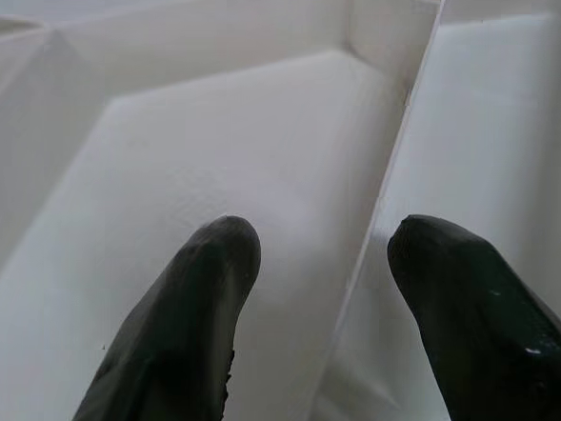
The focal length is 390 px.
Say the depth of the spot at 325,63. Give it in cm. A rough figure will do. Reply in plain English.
Maybe 17cm.

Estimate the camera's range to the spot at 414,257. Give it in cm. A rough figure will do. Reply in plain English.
9cm from the camera.

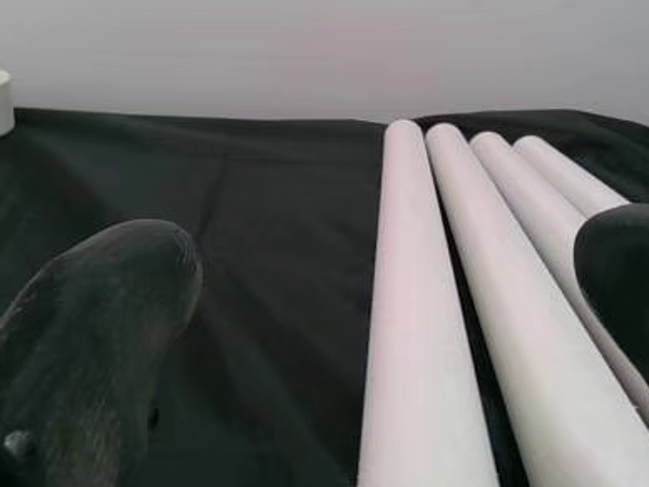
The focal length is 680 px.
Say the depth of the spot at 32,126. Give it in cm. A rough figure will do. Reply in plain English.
Maybe 47cm.

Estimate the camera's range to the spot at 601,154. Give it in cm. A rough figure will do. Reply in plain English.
42cm from the camera.

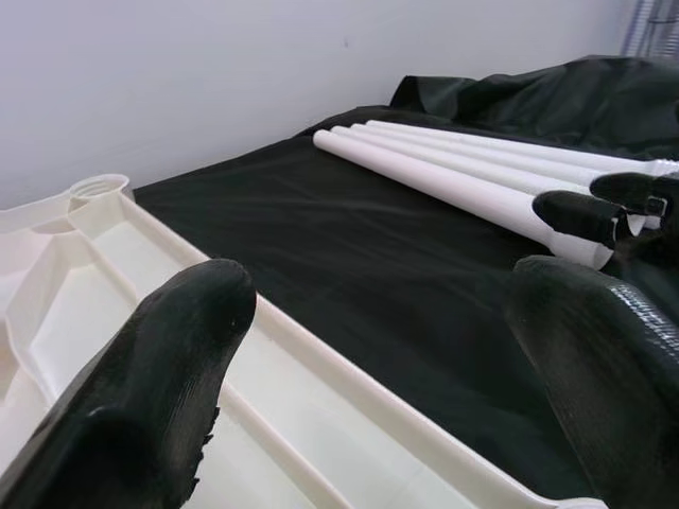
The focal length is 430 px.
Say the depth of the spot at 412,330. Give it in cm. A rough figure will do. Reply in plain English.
Maybe 28cm.

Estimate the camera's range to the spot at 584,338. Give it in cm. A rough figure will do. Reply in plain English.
7cm from the camera.

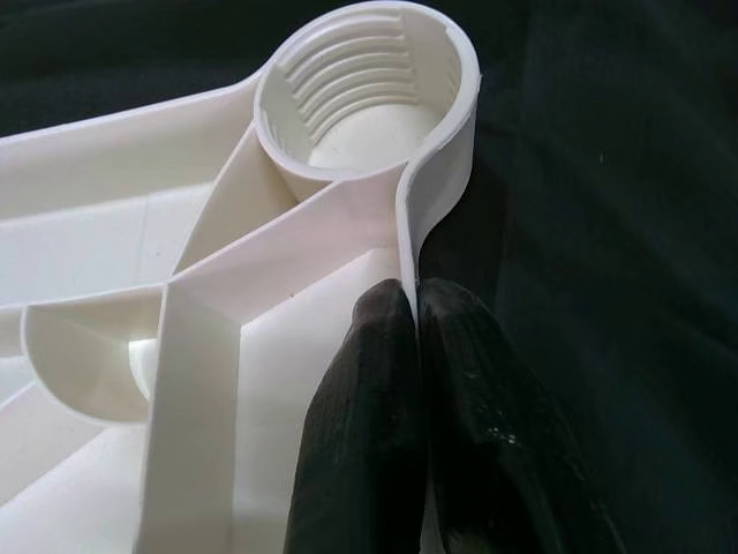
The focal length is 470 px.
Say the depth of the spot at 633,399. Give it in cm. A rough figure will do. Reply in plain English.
Maybe 10cm.

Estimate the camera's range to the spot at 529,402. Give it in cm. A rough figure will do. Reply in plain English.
6cm from the camera.

